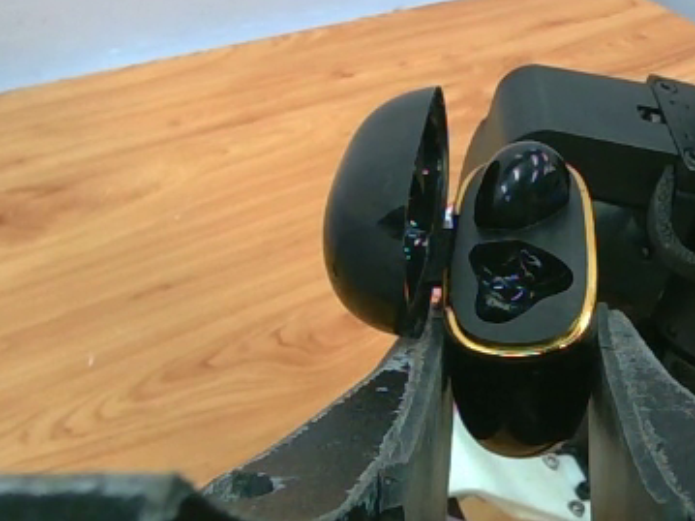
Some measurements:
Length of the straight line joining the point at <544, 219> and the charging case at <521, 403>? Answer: 40 mm
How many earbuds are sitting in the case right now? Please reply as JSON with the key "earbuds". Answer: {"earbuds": 1}
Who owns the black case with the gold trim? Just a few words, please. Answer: Can't tell from the photo.
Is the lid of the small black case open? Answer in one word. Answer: Yes
